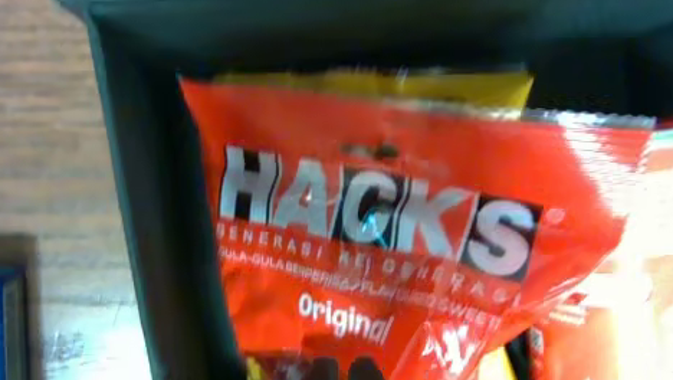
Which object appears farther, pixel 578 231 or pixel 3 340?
pixel 3 340

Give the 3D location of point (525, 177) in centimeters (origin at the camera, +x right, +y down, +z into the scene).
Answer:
(5.1, -0.3, 12.6)

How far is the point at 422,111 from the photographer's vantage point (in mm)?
130

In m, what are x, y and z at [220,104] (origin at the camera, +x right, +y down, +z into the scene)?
(-0.034, -0.025, 0.137)

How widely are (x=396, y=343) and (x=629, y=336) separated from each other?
7.6cm

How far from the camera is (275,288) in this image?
0.459 feet

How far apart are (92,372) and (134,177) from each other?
0.112 metres

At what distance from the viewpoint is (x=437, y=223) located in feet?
0.432

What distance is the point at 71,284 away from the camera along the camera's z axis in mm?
175

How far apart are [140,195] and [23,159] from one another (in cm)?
8.9

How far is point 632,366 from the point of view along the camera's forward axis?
0.143m

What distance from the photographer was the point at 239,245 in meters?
0.143

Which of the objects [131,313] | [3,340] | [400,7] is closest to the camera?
[400,7]

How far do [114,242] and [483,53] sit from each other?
162 mm

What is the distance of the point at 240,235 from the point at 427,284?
5.8 cm

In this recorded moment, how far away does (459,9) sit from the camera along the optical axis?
0.436ft

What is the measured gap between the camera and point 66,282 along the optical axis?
0.174 m

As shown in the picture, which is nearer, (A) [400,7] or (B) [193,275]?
(A) [400,7]

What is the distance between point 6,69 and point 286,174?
4.48 inches

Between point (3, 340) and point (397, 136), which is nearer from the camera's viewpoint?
point (397, 136)

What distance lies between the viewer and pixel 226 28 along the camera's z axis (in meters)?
0.121

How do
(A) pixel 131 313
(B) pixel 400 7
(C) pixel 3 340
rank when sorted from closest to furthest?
(B) pixel 400 7 < (C) pixel 3 340 < (A) pixel 131 313

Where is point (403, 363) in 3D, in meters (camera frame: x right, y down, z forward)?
(0.019, 0.049, 0.130)
